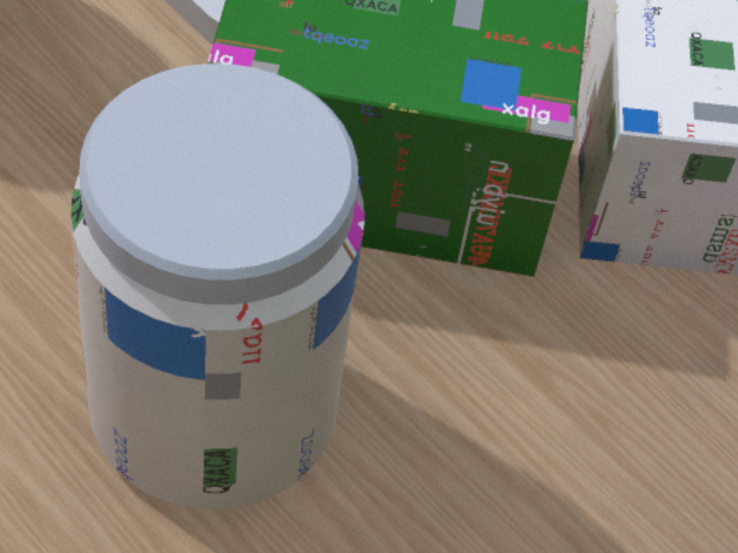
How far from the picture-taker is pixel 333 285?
0.44 meters

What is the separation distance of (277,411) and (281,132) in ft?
0.27

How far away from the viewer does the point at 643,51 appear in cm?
55.3

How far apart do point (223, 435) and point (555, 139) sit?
14.0 centimetres

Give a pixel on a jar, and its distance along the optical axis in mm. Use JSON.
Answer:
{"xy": [215, 281], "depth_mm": 420}

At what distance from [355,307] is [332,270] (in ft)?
0.41

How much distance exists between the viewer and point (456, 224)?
564 millimetres

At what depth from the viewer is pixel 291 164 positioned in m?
0.44

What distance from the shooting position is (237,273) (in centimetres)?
42.0

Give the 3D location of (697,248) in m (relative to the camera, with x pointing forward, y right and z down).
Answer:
(0.578, 0.113, -0.010)

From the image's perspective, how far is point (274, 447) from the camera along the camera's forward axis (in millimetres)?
492

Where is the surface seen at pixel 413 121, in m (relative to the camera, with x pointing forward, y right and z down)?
(0.525, 0.014, -0.048)

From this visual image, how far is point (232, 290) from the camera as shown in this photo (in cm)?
42.4

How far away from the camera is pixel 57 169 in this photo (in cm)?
59.1

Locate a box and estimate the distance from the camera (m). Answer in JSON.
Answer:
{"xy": [423, 92], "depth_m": 0.526}
